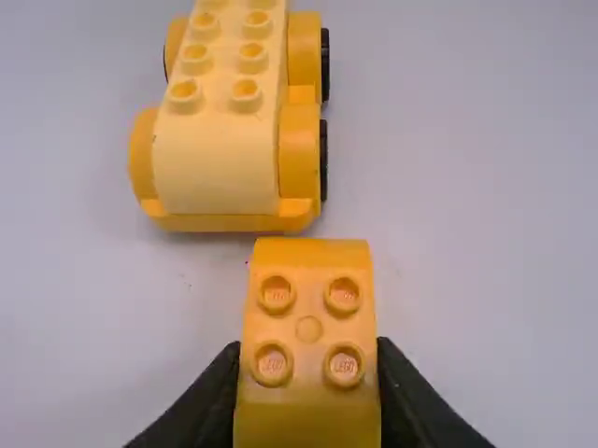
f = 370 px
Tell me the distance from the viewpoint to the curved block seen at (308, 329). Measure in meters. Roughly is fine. 0.09m
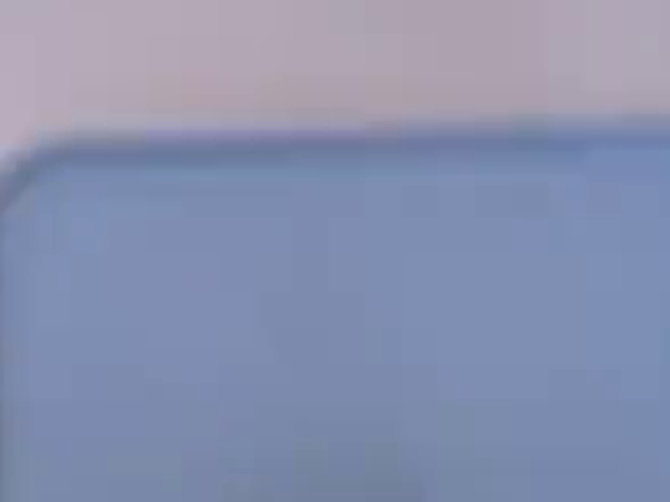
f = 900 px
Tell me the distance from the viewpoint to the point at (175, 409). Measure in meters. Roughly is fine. 0.26m
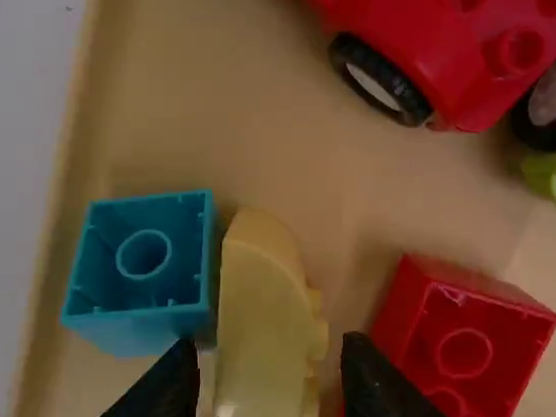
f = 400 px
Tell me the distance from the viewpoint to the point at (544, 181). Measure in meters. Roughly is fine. 0.09m
